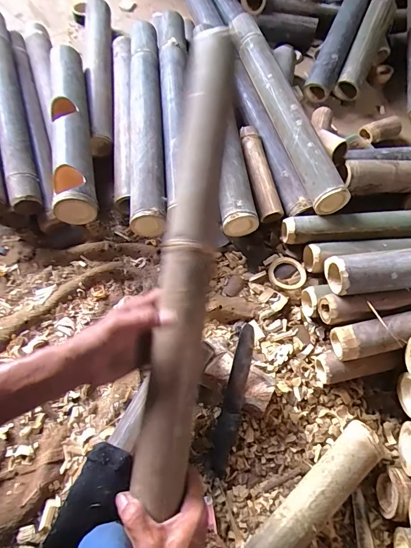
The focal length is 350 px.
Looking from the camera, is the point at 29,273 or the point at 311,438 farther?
the point at 29,273

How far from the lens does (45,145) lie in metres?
0.80

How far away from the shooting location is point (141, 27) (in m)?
0.91

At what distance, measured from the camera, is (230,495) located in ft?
1.95

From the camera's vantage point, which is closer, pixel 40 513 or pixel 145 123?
pixel 40 513

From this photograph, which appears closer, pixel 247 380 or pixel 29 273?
pixel 247 380

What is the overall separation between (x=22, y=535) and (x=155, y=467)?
1.141 ft

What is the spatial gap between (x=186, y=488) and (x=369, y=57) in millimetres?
1109

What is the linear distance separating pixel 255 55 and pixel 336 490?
959mm

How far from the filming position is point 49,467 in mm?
595

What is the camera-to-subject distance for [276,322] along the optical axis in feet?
2.35

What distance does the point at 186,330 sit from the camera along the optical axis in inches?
16.55

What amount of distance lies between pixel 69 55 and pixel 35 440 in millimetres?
825

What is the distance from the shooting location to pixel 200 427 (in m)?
0.63

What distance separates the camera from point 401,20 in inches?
41.05

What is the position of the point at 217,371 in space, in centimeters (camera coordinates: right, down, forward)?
(2.1, 17.4, 62.0)

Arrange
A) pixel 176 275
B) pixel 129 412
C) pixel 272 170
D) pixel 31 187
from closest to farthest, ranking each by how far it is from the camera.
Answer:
pixel 176 275
pixel 129 412
pixel 31 187
pixel 272 170

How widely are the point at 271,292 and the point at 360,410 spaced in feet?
0.92

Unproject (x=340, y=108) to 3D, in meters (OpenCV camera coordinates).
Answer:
(0.391, -0.478, 1.007)

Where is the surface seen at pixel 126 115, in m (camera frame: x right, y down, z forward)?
(-0.185, -0.370, 0.813)

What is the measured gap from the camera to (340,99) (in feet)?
3.27

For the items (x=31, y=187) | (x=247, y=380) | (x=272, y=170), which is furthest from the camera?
(x=272, y=170)

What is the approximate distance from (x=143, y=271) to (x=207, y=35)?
0.45 m
